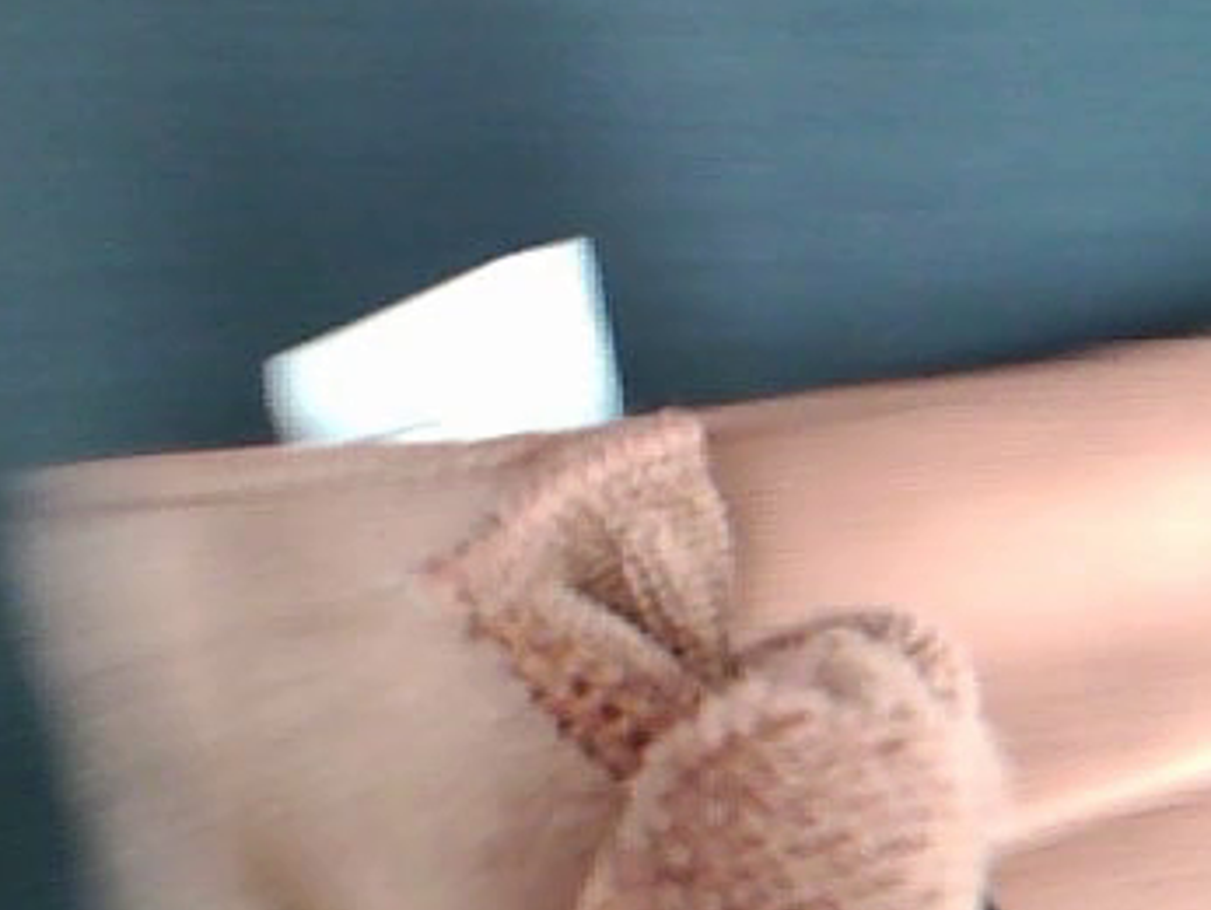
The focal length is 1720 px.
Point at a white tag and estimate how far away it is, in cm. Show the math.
Pixel: (449, 348)
Endpoints: (269, 394), (609, 326)
Span in pixels = sqrt((609 - 269)^2 + (394 - 326)^2) = 347 px
Actual span ≈ 4.2 cm
Distance from the camera = focal length * actual span / span in pixels = 1720 * 4.2 / 347 = 20.8 cm
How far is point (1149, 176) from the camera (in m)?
0.256
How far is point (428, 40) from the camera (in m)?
0.216
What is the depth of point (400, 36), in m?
0.214
